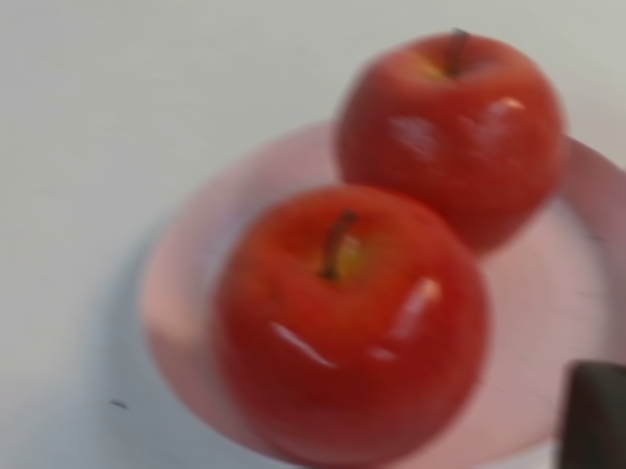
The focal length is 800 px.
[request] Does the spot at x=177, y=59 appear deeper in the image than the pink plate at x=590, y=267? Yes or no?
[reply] yes
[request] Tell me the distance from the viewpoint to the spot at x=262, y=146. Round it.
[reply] around 14 inches
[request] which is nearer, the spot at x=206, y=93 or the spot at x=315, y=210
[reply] the spot at x=315, y=210
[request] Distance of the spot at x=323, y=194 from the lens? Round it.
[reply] around 9 inches
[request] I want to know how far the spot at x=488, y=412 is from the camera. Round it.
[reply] around 10 inches
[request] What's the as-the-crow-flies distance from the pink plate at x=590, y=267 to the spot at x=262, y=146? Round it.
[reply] around 6 inches
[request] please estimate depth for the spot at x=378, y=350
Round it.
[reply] around 8 inches
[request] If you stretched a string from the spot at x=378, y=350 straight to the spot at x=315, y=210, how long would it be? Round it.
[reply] around 2 inches
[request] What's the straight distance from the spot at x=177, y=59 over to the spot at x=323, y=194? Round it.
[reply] around 10 inches
